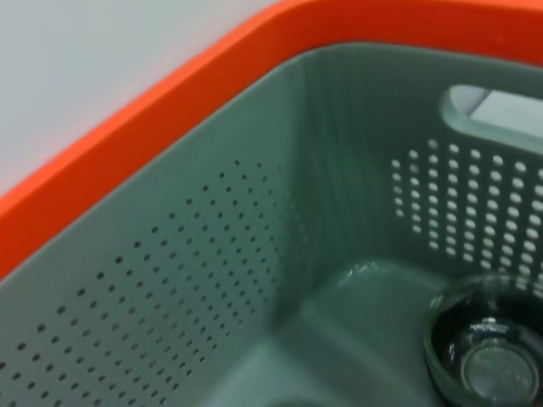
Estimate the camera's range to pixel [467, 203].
26.4 cm
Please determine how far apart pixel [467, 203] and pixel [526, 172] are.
4.0 cm
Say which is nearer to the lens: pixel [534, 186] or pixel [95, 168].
Pixel [95, 168]
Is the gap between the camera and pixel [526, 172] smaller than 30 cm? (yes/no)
Yes
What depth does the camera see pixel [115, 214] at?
21.0 cm
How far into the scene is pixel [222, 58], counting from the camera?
21.6 cm
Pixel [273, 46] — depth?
22.8 cm
